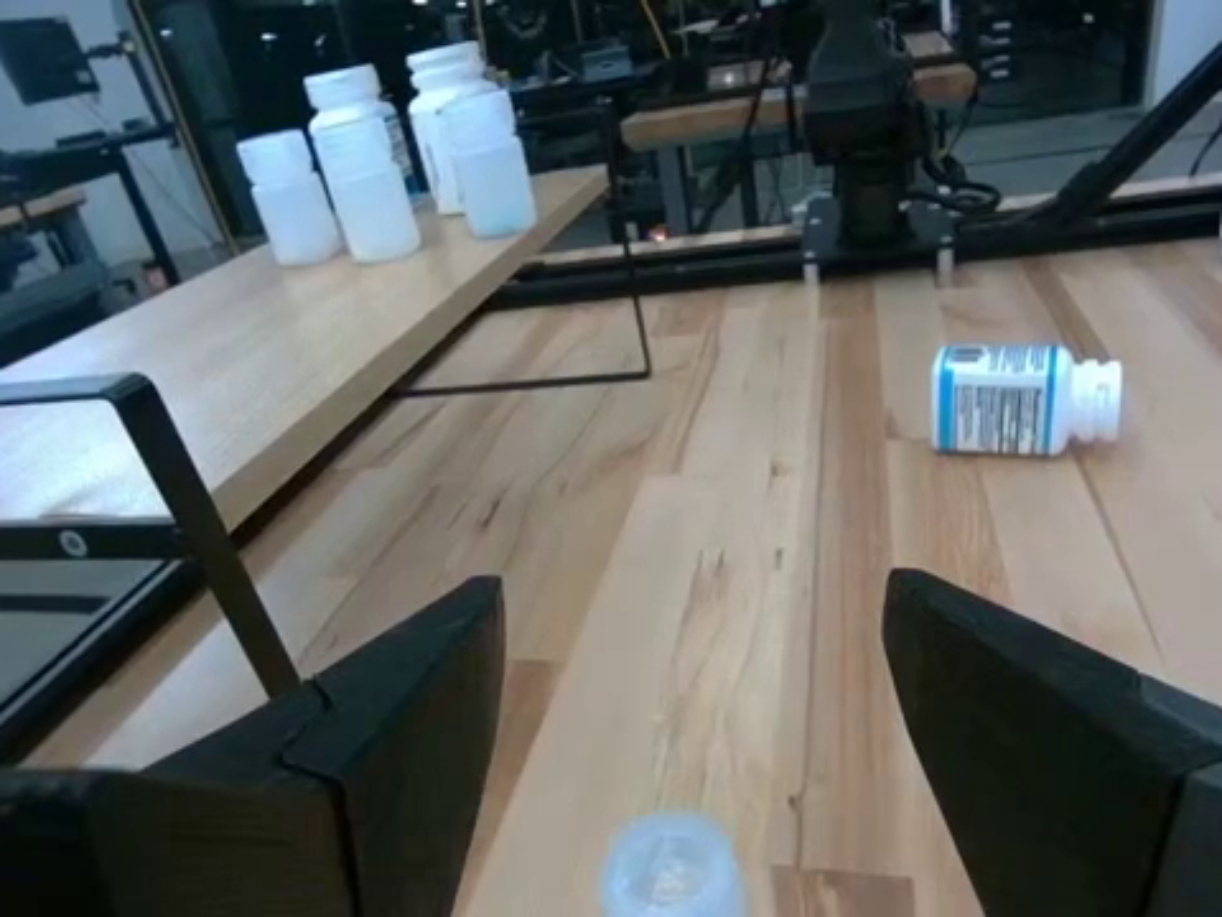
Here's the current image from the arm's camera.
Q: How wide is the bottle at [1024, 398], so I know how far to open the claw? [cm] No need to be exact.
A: About 5 centimeters.
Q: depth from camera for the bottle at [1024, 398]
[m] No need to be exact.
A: About 0.39 meters.
